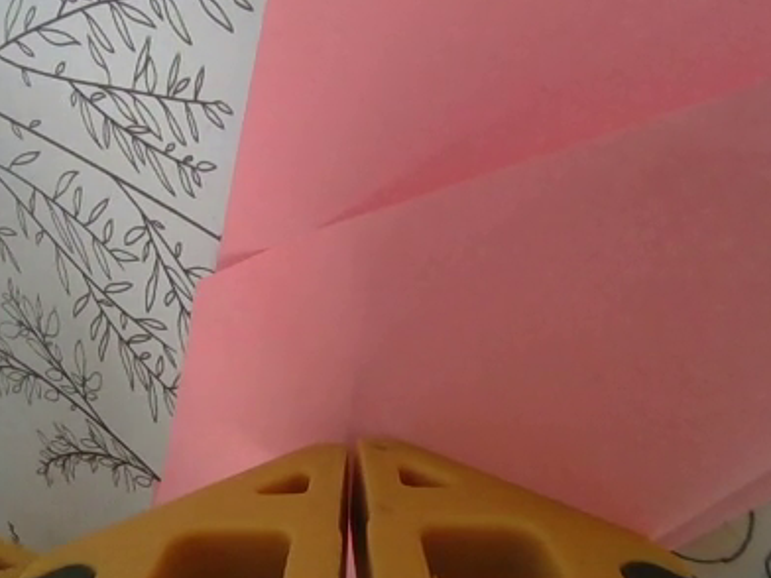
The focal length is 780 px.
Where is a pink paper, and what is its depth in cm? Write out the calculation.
Pixel: (632, 321)
Edges: (546, 156), (675, 536)
Size in the image = sqrt((675 - 546)^2 + (536 - 156)^2) = 401 px
Real size: about 3.7 cm
Depth = focal length * real size / size in the image = 780 * 3.7 / 401 = 7.2 cm
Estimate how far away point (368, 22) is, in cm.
7.7
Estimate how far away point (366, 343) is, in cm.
8.6
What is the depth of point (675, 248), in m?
0.064
